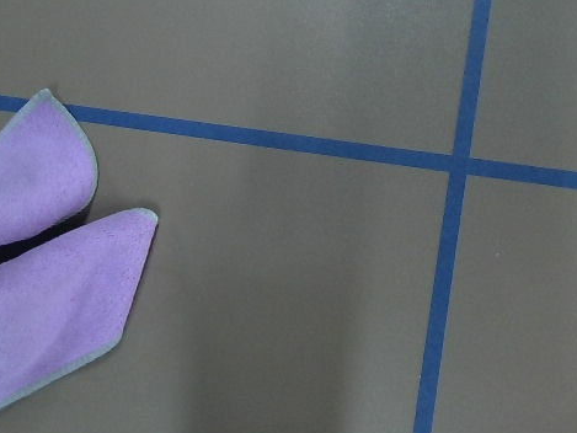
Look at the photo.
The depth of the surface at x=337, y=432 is 33.1 centimetres.
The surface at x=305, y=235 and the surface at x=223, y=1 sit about 15.7 centimetres from each other.
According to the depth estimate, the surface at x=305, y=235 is 34.0 centimetres from the camera.
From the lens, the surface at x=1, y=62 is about 37.2 centimetres away.
